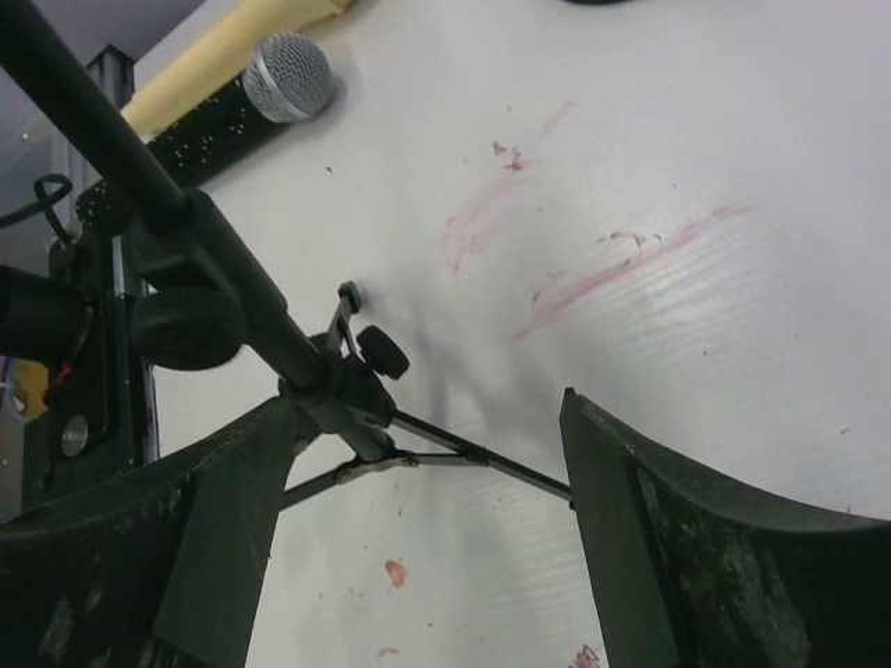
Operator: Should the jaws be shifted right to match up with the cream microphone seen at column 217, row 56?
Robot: No
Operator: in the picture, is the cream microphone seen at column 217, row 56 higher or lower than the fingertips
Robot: Higher
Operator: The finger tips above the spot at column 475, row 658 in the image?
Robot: Yes
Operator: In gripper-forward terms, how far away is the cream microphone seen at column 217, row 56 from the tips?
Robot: 12.7 in
